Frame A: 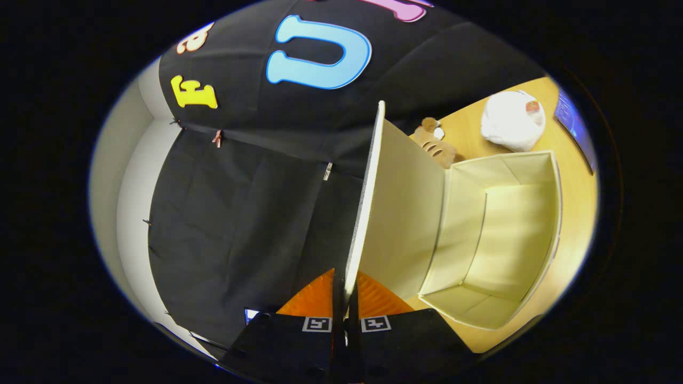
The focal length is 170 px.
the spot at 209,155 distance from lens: 28.7 in
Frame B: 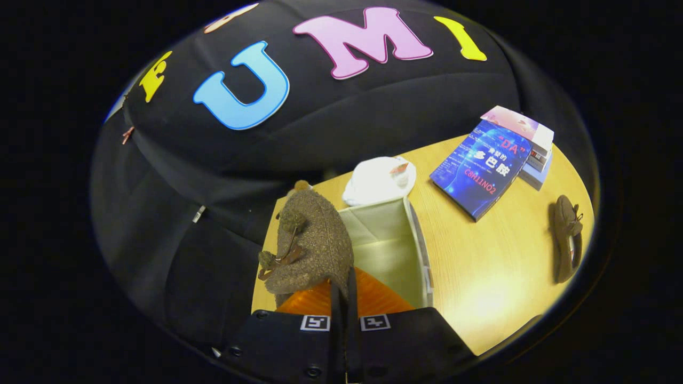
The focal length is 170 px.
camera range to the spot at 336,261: 4.8 in
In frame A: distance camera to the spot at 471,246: 10.9 in
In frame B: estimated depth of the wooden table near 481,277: 8.6 in
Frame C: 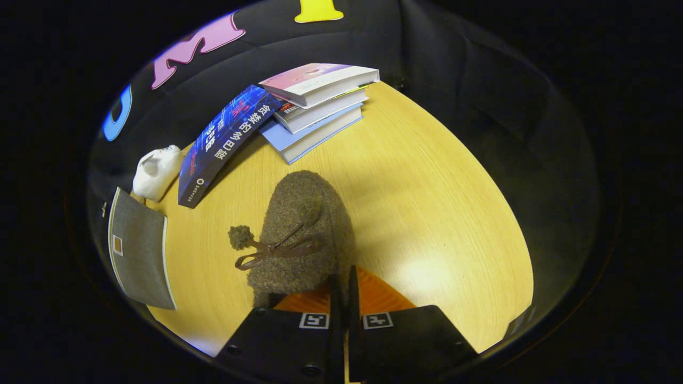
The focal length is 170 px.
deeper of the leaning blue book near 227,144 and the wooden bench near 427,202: the leaning blue book
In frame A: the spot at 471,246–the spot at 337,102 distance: 25.9 in
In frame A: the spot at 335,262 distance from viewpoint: 33.7 in
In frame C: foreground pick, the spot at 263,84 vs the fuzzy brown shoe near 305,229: the fuzzy brown shoe near 305,229
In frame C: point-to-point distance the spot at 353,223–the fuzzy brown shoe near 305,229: 3.0 in
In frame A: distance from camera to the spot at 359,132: 29.4 in
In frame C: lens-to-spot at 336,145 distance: 10.2 in
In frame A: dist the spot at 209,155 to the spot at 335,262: 38.4 in
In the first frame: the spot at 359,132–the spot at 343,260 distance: 28.9 in
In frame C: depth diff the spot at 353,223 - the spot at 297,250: 3.1 in
